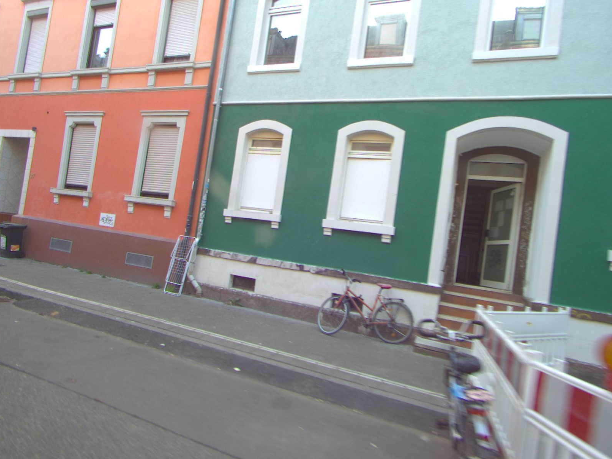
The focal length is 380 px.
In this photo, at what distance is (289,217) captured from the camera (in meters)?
7.83

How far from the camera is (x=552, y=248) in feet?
19.8

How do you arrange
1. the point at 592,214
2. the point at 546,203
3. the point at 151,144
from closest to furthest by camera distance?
the point at 592,214
the point at 546,203
the point at 151,144

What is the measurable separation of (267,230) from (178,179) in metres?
2.72

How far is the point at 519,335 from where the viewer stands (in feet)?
16.4

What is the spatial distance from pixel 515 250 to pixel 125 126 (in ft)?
31.4

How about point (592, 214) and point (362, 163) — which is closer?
point (592, 214)

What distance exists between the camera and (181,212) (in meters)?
8.92

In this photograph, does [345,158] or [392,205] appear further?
[345,158]

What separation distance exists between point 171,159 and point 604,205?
877 centimetres

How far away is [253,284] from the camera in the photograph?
808 cm

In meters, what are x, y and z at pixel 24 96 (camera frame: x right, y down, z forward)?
(-8.52, -3.86, 11.60)

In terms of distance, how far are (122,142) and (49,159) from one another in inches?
111

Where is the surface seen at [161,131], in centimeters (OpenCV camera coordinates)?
(-364, -237, 957)

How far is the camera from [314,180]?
7686mm

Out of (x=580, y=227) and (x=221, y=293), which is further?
(x=221, y=293)

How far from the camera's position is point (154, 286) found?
8.88 meters

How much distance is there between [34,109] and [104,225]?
15.2 ft

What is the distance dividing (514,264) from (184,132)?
25.4 feet

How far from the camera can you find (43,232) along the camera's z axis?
1053 centimetres

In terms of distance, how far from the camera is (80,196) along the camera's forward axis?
10134mm

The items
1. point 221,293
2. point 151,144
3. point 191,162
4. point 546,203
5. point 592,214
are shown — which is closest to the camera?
point 592,214

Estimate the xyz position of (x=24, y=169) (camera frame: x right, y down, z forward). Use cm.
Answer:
(-920, -188, 1245)
